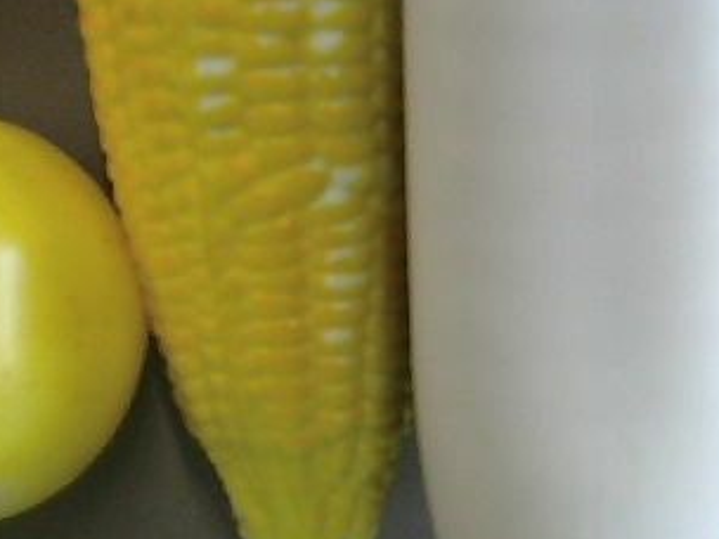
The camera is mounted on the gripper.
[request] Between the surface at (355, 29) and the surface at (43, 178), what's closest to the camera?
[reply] the surface at (355, 29)
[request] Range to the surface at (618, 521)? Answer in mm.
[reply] 104 millimeters
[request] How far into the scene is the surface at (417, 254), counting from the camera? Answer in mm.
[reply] 115 millimeters
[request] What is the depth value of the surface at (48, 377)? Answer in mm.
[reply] 142 millimeters
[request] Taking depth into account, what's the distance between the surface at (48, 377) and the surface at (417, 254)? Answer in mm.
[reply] 55 millimeters
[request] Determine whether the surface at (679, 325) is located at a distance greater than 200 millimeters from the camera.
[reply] no
